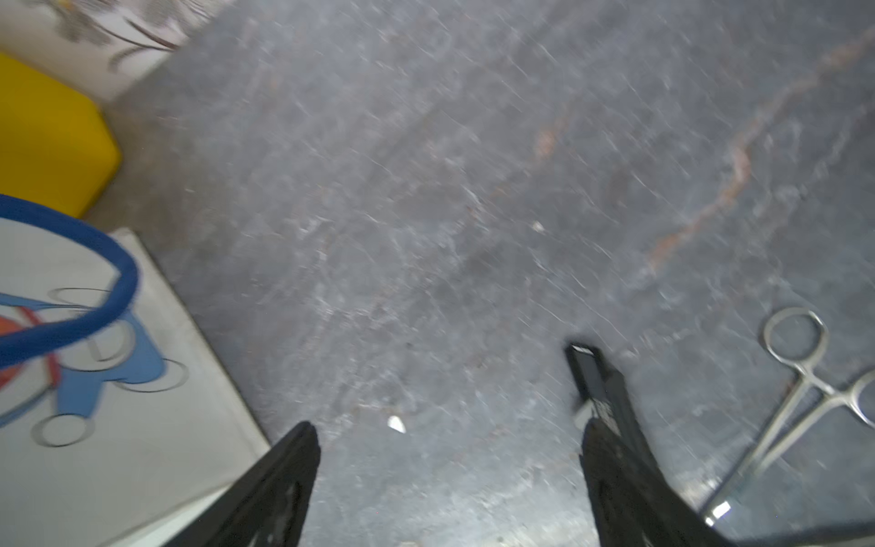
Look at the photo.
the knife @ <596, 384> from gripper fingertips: 12.3 cm
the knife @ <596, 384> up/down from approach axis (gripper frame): 5.0 cm down
